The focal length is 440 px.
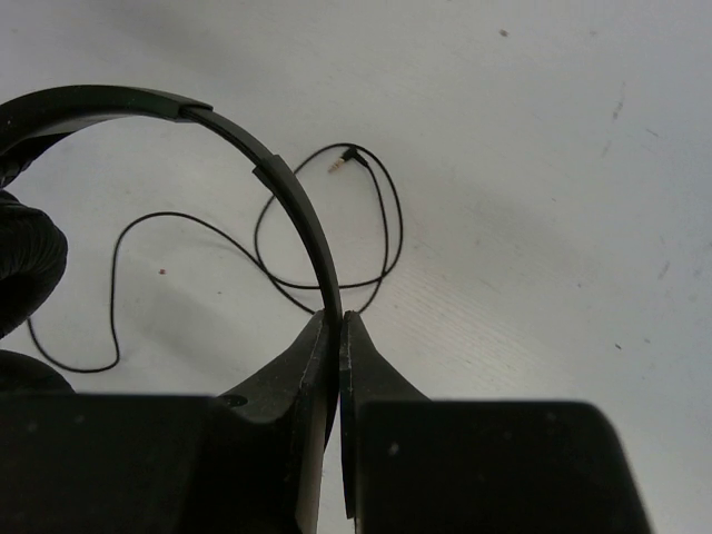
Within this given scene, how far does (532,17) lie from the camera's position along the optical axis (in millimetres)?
370

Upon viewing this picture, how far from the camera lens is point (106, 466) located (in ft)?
0.100

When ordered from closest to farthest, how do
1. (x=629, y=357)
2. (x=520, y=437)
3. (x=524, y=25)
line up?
1. (x=520, y=437)
2. (x=629, y=357)
3. (x=524, y=25)

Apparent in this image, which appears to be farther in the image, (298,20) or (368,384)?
(298,20)

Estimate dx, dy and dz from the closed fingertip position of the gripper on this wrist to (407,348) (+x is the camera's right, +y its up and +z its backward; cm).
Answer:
(4.5, -4.0, -17.9)

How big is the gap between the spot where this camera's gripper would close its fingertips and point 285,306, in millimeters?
195

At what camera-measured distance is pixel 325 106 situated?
1.196 feet

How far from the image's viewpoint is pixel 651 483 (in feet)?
1.004

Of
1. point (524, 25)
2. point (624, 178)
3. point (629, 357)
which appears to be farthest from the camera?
point (524, 25)

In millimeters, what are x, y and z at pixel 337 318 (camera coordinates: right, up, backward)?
(-6, -13, -130)

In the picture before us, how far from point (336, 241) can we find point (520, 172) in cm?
15.7

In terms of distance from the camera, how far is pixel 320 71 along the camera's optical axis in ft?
1.214

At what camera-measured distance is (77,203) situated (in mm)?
360

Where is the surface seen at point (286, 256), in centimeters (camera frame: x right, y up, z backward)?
(-5.5, 1.4, -34.5)

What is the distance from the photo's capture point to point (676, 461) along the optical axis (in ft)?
1.009

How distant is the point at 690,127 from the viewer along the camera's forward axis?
0.348 metres

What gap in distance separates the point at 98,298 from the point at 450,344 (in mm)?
279

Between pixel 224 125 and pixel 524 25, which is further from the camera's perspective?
pixel 524 25

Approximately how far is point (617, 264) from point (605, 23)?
0.208 metres

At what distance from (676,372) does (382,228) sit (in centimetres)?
24.3

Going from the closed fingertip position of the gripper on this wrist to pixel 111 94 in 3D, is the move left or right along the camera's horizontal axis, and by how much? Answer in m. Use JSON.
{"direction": "left", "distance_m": 0.057}

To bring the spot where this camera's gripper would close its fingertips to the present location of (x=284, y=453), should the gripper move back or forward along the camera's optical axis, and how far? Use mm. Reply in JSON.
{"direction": "back", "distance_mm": 100}

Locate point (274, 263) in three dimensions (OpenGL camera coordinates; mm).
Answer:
(-65, 8, -344)

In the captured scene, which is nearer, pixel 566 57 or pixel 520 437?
pixel 520 437

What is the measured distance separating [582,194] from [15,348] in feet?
1.529

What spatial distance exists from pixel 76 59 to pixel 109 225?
0.160 m

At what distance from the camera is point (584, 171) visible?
0.345 metres
